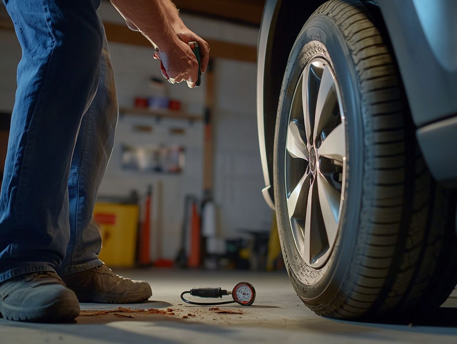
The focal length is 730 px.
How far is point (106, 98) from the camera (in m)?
2.050
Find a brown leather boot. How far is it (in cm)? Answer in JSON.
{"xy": [106, 287], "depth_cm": 193.8}
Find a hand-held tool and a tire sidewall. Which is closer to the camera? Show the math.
Hand-held tool: pixel (237, 294), depth ~ 189.4 cm
Tire sidewall: pixel (351, 208), depth ~ 146.7 cm
Depths: 146.7 < 189.4
Answer: tire sidewall
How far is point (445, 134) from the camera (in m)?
1.341
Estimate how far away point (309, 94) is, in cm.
174.9
